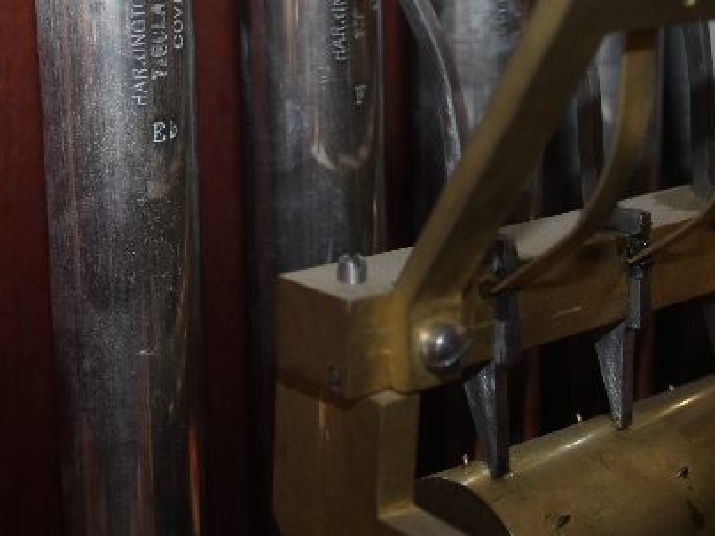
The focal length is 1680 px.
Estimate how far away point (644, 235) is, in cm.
41.5
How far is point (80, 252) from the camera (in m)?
0.428
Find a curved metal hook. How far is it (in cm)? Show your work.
Pixel: (614, 157)
Edge pixels: (515, 288), (653, 32)
Apparent size = √((653 − 515)² + (288 − 32)²) = 291 px
Real size ≈ 6.3 cm
Distance from the camera = focal length × real size / apparent size = 1680 × 6.3 / 291 = 36.4 cm
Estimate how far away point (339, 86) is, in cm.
44.9
